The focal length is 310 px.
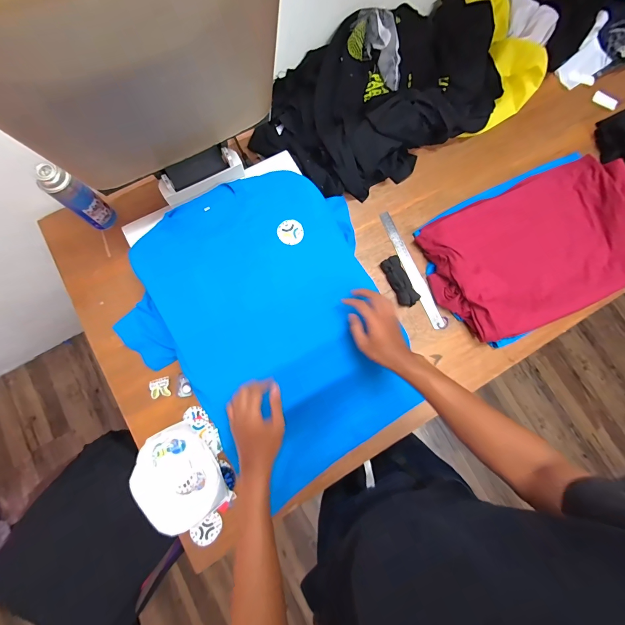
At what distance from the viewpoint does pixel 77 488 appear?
90.8 centimetres

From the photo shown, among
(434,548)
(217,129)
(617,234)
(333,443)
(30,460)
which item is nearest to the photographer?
(434,548)

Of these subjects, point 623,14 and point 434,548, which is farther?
point 623,14

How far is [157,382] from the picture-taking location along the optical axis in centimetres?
68.1

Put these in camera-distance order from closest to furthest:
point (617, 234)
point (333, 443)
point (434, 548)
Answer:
point (434, 548)
point (333, 443)
point (617, 234)

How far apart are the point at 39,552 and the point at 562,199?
68.04 inches

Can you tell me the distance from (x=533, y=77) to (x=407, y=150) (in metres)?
0.363

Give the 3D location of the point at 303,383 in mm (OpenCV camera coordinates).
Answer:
(-23, 171, 736)

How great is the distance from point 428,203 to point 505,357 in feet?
1.432

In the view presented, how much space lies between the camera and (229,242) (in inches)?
27.62

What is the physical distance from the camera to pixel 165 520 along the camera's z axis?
608 mm

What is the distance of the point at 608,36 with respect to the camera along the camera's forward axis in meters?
0.874

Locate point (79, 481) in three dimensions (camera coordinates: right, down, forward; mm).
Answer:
(-692, 501, 906)

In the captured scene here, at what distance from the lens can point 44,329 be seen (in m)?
1.477

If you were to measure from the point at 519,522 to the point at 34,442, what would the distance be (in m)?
1.839

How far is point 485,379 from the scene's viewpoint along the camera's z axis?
0.730m

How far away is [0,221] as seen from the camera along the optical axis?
1273 millimetres

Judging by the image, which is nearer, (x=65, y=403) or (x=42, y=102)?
(x=42, y=102)

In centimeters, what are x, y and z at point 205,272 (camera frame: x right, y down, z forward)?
(-24.1, -8.9, 68.7)

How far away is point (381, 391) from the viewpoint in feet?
2.333

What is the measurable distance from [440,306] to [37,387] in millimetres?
1770

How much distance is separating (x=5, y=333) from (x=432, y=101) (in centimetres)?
188.4

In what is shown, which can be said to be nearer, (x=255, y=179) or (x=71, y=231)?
(x=255, y=179)
